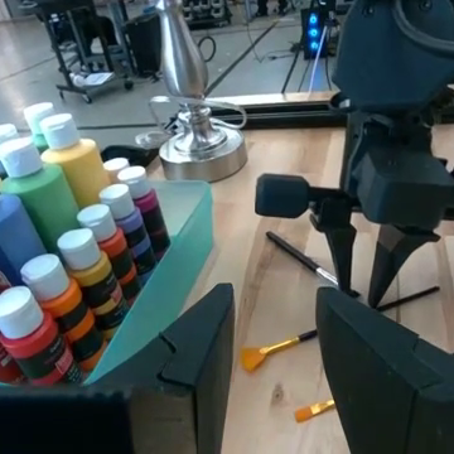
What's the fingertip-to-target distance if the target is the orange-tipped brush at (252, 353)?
22.3cm.
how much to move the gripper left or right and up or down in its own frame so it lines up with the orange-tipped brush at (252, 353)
Right 0.1cm, then down 14.4cm.
